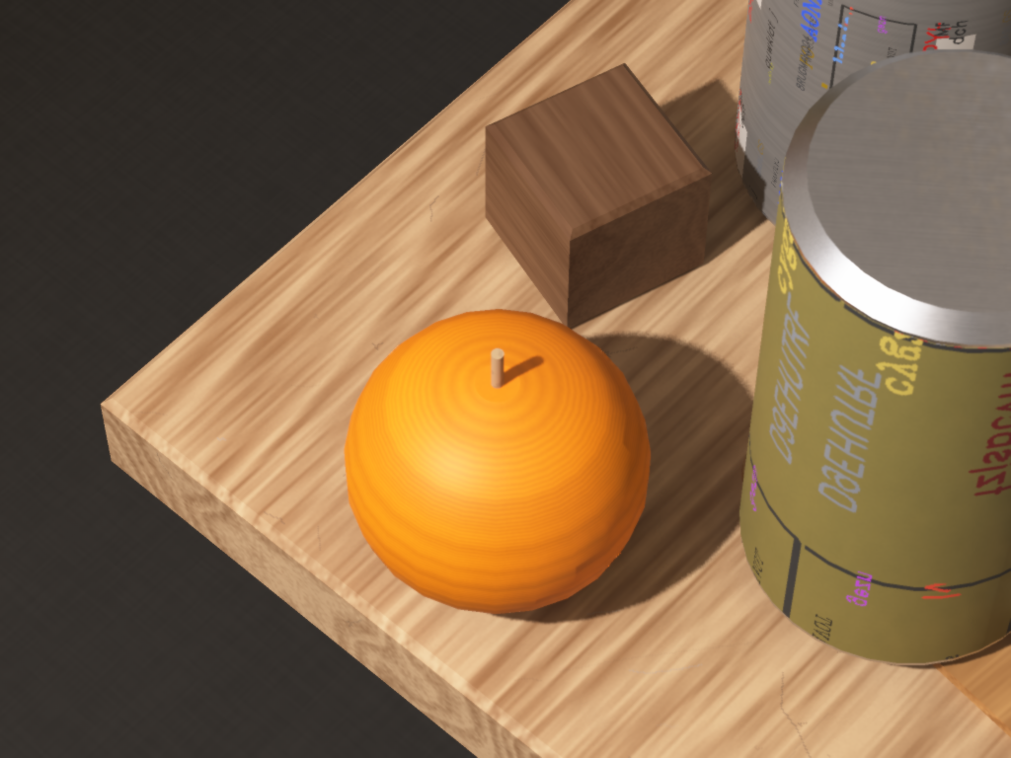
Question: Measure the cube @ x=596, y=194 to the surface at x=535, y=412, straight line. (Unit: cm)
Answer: 7.3 centimeters

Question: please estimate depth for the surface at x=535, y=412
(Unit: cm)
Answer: 59.9 centimeters

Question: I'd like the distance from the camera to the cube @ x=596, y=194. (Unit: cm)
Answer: 65.4 centimeters

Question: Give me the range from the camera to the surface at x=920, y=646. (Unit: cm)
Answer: 61.7 centimeters

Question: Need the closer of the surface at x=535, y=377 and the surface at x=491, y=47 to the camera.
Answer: The surface at x=535, y=377

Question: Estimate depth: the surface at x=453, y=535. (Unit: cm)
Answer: 59.9 centimeters

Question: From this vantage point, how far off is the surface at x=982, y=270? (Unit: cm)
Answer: 53.3 centimeters

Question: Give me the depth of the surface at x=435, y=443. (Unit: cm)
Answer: 59.8 centimeters

